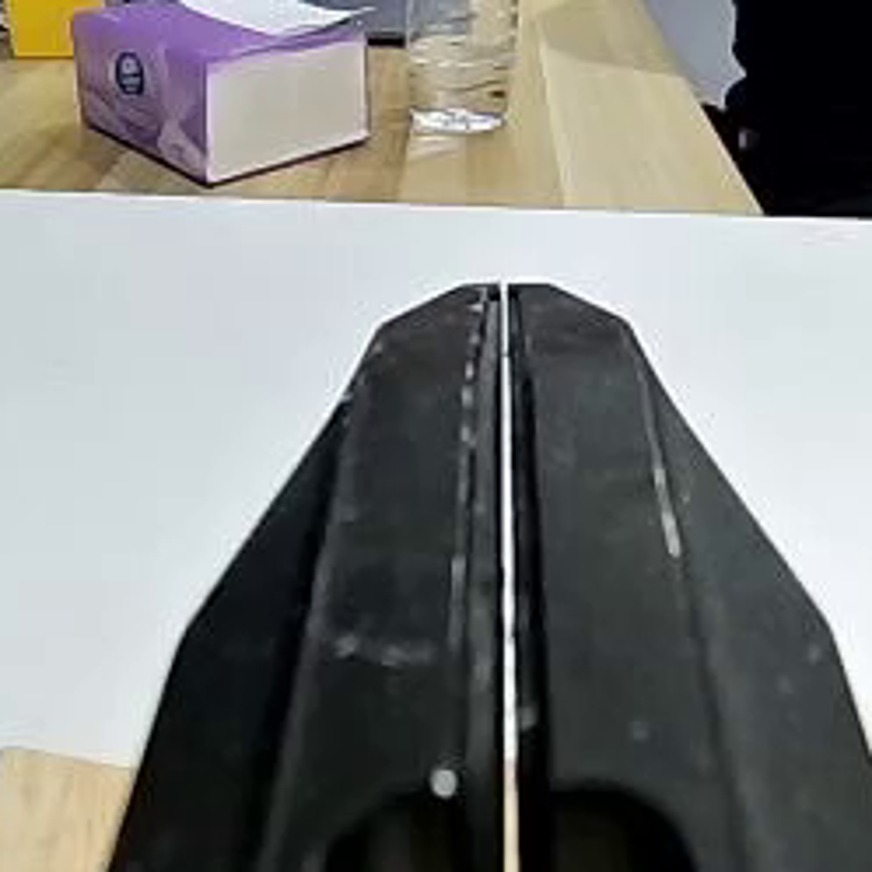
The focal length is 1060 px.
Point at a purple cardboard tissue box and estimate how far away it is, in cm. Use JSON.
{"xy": [229, 78], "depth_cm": 48.0}
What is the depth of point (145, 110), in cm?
51.4
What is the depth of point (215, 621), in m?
0.06
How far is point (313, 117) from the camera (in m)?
0.52
